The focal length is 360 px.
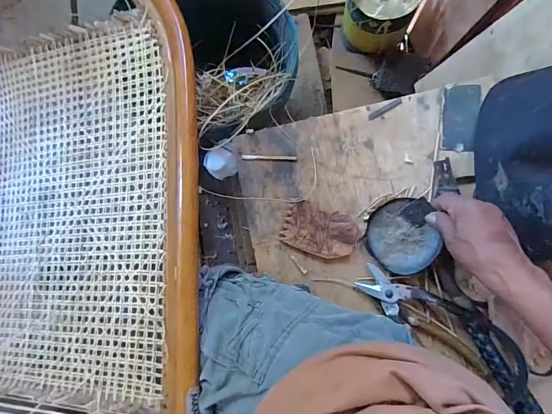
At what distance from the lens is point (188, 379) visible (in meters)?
0.41

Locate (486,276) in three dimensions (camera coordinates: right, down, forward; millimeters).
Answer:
(208, 68, 351)

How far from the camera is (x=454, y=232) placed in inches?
15.32

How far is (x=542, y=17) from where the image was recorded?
1.553 feet

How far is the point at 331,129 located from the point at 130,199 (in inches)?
11.81

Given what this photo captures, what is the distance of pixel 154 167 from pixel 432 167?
382 millimetres

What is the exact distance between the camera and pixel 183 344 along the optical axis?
0.42 metres

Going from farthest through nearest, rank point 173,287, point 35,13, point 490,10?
point 35,13
point 490,10
point 173,287

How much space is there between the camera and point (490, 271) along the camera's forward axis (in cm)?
34.9

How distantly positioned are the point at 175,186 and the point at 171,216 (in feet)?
0.12

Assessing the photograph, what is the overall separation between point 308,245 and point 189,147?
208 mm

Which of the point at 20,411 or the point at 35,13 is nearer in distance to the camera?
the point at 20,411

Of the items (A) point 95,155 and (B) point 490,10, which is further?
(B) point 490,10

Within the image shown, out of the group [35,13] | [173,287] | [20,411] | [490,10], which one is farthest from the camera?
[35,13]

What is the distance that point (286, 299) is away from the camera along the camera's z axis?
0.44 metres

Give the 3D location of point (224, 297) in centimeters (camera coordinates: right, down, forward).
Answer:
(-6.4, 11.2, 44.5)

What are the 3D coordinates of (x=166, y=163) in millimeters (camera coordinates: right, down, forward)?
(-142, -57, 464)

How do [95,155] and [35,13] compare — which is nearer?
[95,155]

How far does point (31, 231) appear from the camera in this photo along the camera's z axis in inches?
21.26

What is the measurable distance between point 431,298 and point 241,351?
25.1 cm

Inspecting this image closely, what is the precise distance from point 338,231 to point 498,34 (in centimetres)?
39.2

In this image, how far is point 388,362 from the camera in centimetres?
32.4

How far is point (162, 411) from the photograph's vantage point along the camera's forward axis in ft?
1.36
